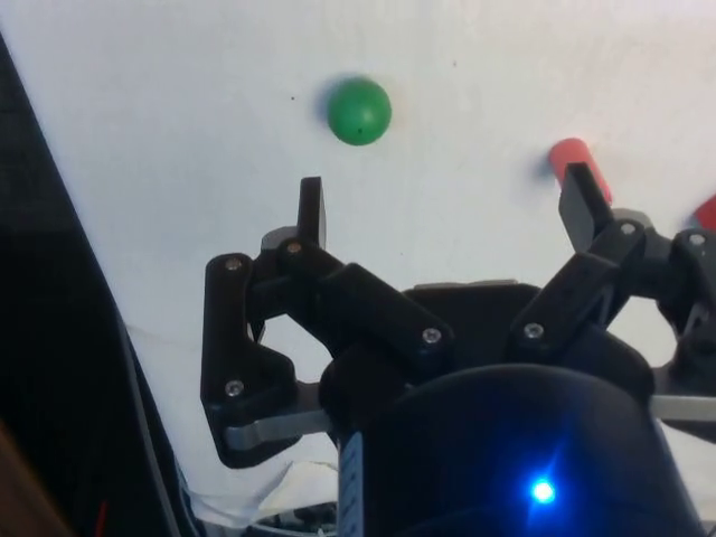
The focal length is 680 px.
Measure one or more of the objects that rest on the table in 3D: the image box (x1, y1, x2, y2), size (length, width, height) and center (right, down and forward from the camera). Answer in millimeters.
1. green ball: [328, 78, 392, 145]; [41, 32, 43]; [1, -110, 460] mm

